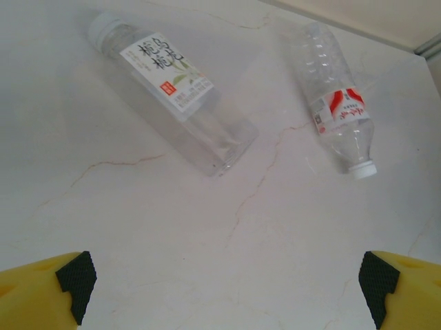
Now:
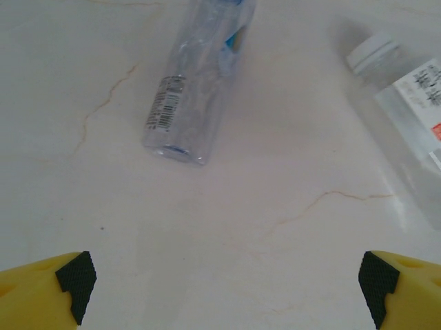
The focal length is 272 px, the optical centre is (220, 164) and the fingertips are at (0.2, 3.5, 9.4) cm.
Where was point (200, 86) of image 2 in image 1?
out of view
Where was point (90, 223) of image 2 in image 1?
out of view
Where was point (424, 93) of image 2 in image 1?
[150, 59]
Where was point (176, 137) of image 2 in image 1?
out of view
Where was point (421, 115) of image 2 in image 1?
[148, 76]
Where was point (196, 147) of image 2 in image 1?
out of view
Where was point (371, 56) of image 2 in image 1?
[103, 32]
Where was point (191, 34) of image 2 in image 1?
out of view
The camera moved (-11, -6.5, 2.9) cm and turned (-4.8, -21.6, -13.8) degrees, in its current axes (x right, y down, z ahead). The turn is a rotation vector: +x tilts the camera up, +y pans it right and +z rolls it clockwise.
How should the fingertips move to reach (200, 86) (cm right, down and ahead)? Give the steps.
In image 1: out of view, so can't triangulate
Depth by eye ≈ 19.8 cm
Right of the camera = (x − centre x) × depth / focal length = (200 − 220) × 19.8 / 272 = -1.5 cm
Down from the camera = (y − centre y) × depth / focal length = (86 − 164) × 19.8 / 272 = -5.7 cm
From the fingertips = (right, down, depth) − fingertips = (-1.5, -5.7, 19.8) − (0.2, 3.5, 9.4) = (-1.7, -9.2, 10.4) cm
Between the fingers? no
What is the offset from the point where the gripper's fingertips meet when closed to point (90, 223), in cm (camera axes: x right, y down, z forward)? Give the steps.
In image 1: out of view, so can't triangulate
Depth by eye ≈ 21.8 cm
Right of the camera = (x − centre x) × depth / focal length = (90 − 220) × 21.8 / 272 = -10.4 cm
Down from the camera = (y − centre y) × depth / focal length = (223 − 164) × 21.8 / 272 = 4.7 cm
From the fingertips = (right, down, depth) − fingertips = (-10.4, 4.7, 21.8) − (0.2, 3.5, 9.4) = (-10.6, 1.2, 12.4) cm
Between the fingers? no
